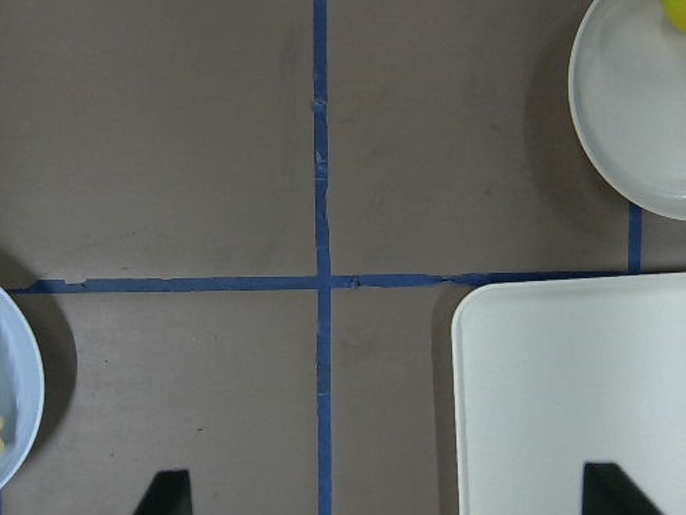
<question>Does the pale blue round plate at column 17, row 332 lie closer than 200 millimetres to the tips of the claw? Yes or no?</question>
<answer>no</answer>
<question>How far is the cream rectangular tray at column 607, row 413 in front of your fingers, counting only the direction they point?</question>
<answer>316 millimetres</answer>
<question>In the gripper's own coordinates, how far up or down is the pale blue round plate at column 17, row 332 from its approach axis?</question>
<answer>32 millimetres down</answer>
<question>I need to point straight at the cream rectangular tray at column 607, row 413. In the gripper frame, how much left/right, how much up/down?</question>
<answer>191 millimetres right; 98 millimetres down</answer>
